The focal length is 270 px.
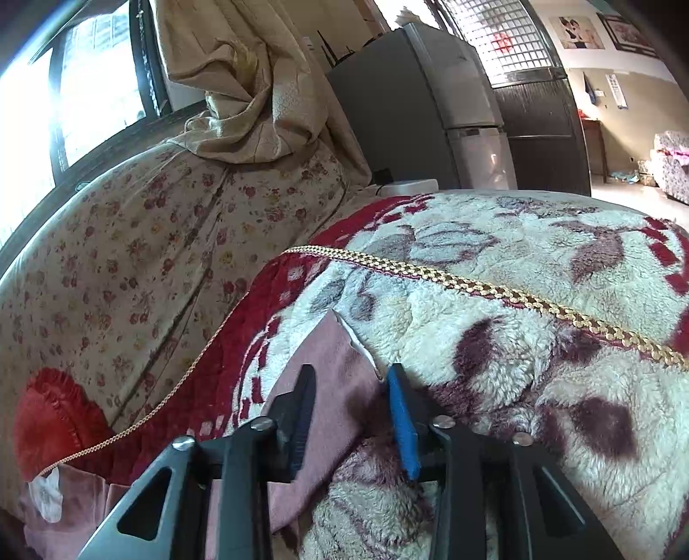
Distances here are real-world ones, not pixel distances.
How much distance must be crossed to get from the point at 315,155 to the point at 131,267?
45.5 cm

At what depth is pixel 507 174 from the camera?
791 millimetres

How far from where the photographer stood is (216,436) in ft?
0.812

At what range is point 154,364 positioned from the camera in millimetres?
359

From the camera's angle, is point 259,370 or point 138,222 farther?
point 138,222

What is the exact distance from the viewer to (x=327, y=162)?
1.770 ft

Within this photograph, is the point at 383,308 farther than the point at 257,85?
No

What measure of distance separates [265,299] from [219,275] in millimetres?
192

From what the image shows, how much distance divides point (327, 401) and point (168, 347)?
37.1 cm

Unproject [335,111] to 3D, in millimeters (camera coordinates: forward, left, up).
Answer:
(526, 28, 476)

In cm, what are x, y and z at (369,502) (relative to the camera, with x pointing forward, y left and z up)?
(9.8, -1.0, -9.0)

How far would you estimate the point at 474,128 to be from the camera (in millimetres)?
605

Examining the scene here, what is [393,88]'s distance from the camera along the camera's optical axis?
0.543 m

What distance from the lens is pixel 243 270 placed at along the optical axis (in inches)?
17.33

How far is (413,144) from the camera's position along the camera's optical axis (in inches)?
23.98

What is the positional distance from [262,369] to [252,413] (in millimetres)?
45

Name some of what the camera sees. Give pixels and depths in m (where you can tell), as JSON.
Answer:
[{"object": "grey fridge", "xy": [435, 108], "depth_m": 0.559}, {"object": "curtain", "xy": [241, 86]}]

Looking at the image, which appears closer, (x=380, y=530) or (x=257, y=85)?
(x=380, y=530)
